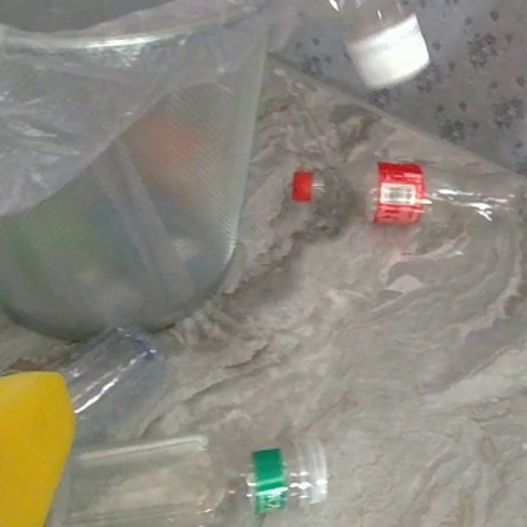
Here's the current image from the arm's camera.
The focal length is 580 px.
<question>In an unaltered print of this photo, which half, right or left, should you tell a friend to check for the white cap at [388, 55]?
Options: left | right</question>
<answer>right</answer>
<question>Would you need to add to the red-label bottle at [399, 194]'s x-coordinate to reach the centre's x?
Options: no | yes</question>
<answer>no</answer>
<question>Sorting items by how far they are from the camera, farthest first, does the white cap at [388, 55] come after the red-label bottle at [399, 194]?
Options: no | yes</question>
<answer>yes</answer>
